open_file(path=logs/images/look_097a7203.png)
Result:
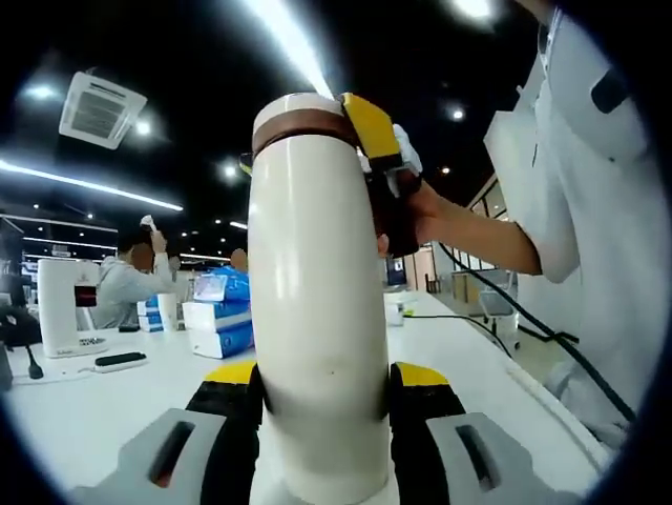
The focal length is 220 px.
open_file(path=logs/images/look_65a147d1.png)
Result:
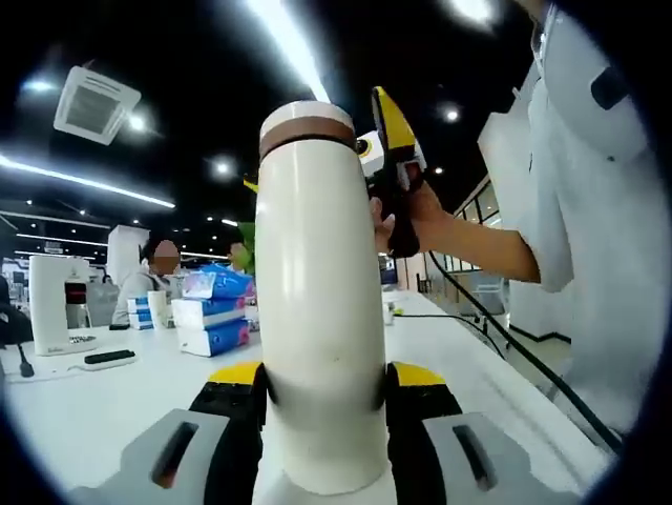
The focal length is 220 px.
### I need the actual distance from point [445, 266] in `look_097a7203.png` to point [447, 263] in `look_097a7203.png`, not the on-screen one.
93mm

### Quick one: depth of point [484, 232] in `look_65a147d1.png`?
268mm

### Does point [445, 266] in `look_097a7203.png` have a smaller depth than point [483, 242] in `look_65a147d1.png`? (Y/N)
N

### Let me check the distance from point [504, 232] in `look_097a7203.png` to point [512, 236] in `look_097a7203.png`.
19mm

